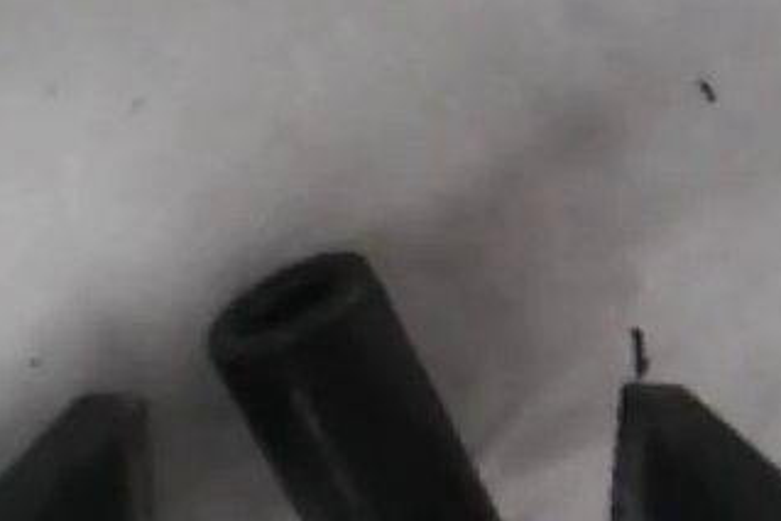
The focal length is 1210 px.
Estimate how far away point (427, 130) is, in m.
0.136
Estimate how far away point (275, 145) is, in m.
0.132
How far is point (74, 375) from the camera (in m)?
0.128
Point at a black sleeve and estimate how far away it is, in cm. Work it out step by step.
Pixel: (358, 443)
Opposite edges: (281, 486), (443, 404)
Apparent span = √((443 − 281)² + (486 − 404)²) = 182 px
Physical span ≈ 1.9 cm
Depth = focal length × physical span ÷ apparent span = 1210 × 1.9 ÷ 182 = 12.6 cm
